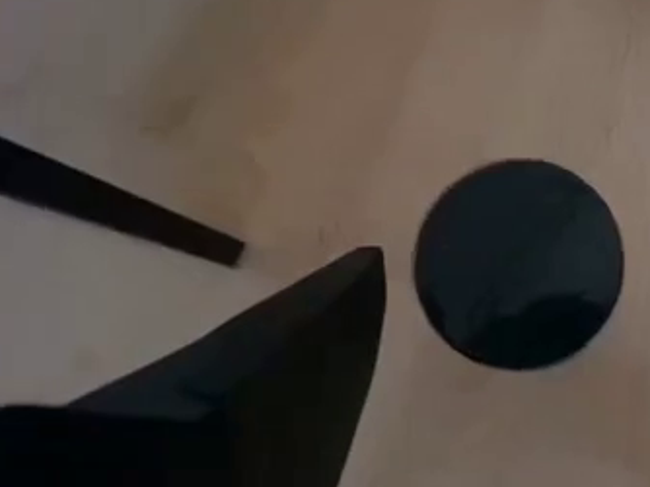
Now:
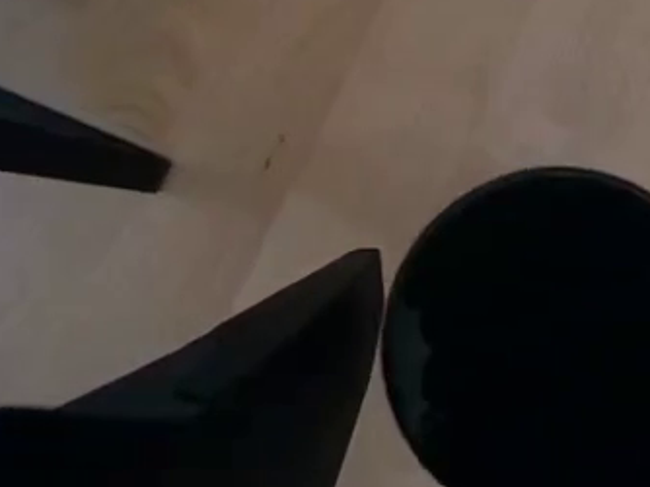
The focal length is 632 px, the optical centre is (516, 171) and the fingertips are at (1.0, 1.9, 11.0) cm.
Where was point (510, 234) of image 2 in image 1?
[488, 211]
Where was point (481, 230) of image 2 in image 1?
[470, 211]
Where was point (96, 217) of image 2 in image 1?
[189, 290]
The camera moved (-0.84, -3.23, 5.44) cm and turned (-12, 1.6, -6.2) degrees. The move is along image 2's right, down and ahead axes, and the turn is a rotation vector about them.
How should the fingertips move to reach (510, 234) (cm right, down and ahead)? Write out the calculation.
Same point in image 1: (488, 211)
Lens distortion: small
Without the rotation = (488, 211) rotated by (12, -1.6, 6.2) degrees = (473, 74)
Shift in y = 74 - 234 = -160 px
Pixels from centre = 74 - 171 = -97 px
Depth = (focal length * move down - pixels from centre * move ahead) / shift = (632 * (-3.23) - (-97) * 5.44) / (-160) = (-2041.36 - (-527.68)) / (-160) = -1513.68 / (-160) = 9.5 cm
Right of the camera = (x - centre x) * depth / focal length = (510 - 516) * 9.5 / 632 = -0.1 cm
Down from the camera = (y - centre y) * depth / focal length = (234 - 171) * 9.5 / 632 = 0.9 cm
Offset = (right, down, depth) - fingertips = (-0.1, 0.9, 9.5) - (1.0, 1.9, 11.0) = (-1.1, -1.0, -1.5) cm
Between the fingers? maybe
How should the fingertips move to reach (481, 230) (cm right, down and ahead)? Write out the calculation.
Same point in image 1: (470, 211)
Lens distortion: small
Without the rotation = (470, 211) rotated by (12, -1.6, 6.2) degrees = (455, 72)
Shift in y = 72 - 230 = -158 px
Pixels from centre = 72 - 171 = -99 px
Depth = (focal length * move down - pixels from centre * move ahead) / shift = (632 * (-3.23) - (-99) * 5.44) / (-158) = (-2041.36 - (-538.56)) / (-158) = -1502.8 / (-158) = 9.5 cm
Right of the camera = (x - centre x) * depth / focal length = (481 - 516) * 9.5 / 632 = -0.5 cm
Down from the camera = (y - centre y) * depth / focal length = (230 - 171) * 9.5 / 632 = 0.9 cm
Offset = (right, down, depth) - fingertips = (-0.5, 0.9, 9.5) - (1.0, 1.9, 11.0) = (-1.5, -1.0, -1.5) cm
Between the fingers? maybe
